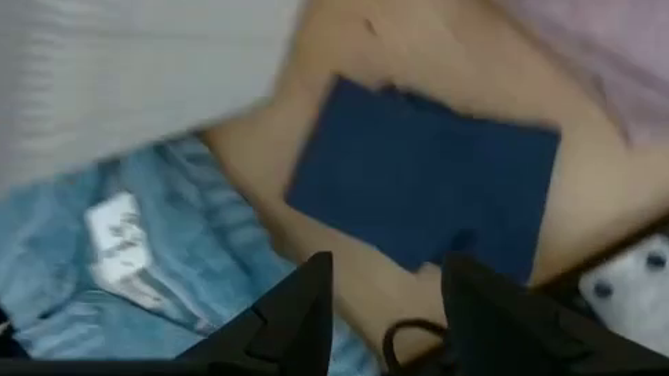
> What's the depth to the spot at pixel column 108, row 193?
29.0 cm.
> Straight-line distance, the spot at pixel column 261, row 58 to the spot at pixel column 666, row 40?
20.1 cm.
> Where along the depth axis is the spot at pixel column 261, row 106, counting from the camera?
31.0 cm.
